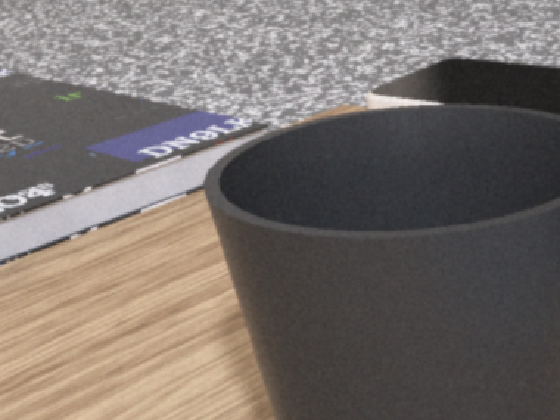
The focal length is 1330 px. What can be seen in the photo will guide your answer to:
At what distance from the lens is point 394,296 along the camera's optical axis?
9.23 inches

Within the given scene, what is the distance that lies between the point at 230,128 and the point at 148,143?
1.28 inches

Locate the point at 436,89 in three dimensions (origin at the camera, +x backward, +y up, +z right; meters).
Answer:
(-0.576, 0.053, 0.068)

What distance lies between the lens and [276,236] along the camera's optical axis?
23.9cm

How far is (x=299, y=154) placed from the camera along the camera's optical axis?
0.976ft

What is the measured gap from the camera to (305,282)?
24.0 cm

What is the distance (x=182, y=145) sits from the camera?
508 mm

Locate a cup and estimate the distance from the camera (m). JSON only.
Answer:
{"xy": [425, 322], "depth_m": 0.237}

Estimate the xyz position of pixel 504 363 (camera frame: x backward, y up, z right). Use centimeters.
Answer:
(-24.4, -2.8, 4.1)

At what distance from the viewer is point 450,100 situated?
0.56 meters

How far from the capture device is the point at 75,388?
1.183ft

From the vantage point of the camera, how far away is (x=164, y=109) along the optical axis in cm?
55.9
